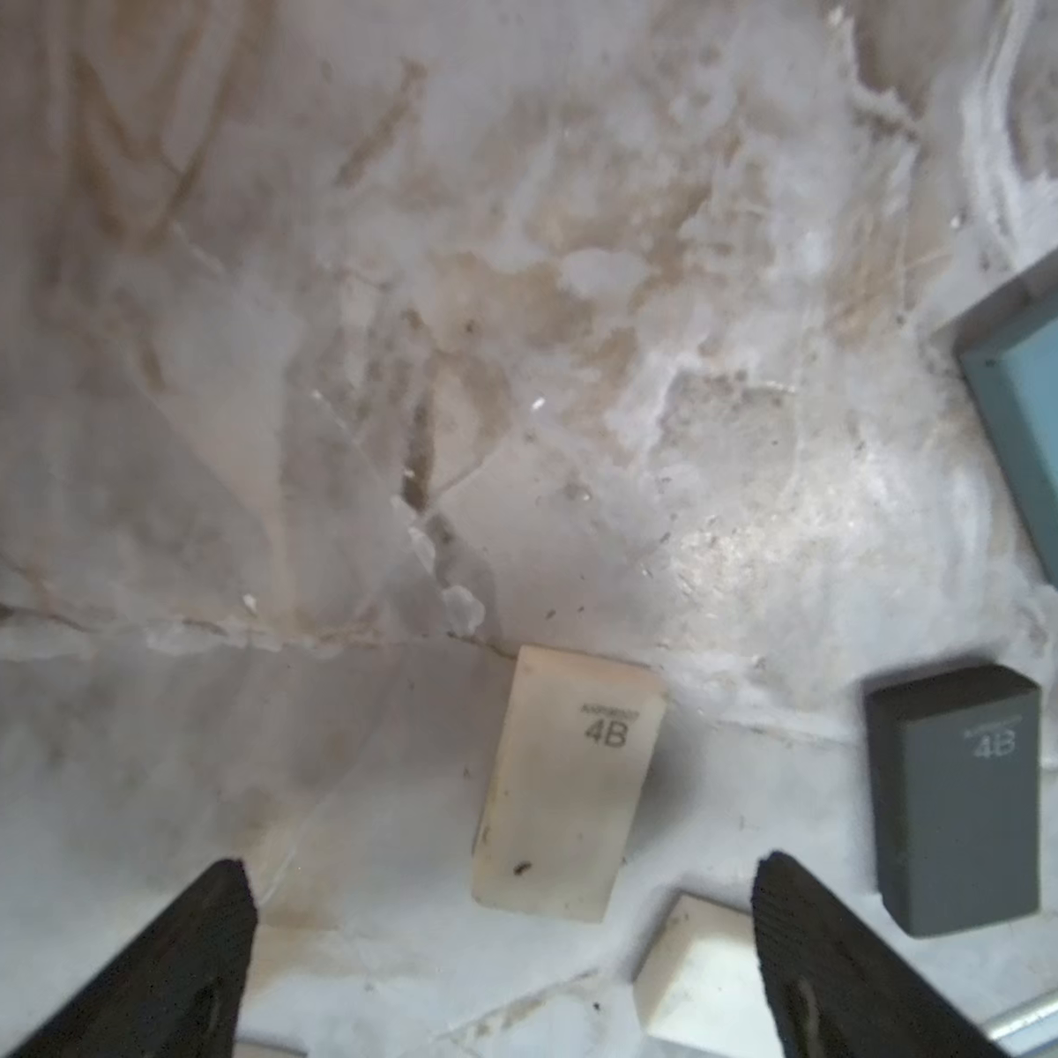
The length of the small white rectangular eraser at 570,779 is what? Around 4.7 centimetres
What's the distance from my viewpoint to the dark grey eraser at 953,807? Around 10.0 centimetres
Along whichever side is longest, how long is the dark grey eraser at 953,807? Around 4.5 centimetres
Estimate the small white rectangular eraser at 570,779's real width, not how big it looks in the image. Around 2.6 centimetres
